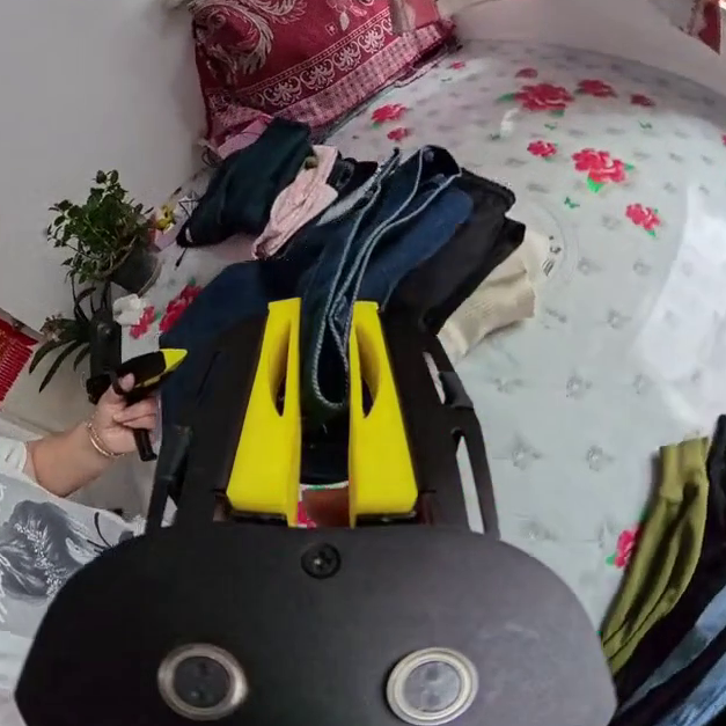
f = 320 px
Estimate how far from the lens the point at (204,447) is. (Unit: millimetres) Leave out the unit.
68
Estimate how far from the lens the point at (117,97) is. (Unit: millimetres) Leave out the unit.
688
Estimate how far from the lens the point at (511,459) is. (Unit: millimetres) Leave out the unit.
418
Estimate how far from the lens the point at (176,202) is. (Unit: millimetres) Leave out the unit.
1016
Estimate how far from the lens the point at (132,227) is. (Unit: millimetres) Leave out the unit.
768
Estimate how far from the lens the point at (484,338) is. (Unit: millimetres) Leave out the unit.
495
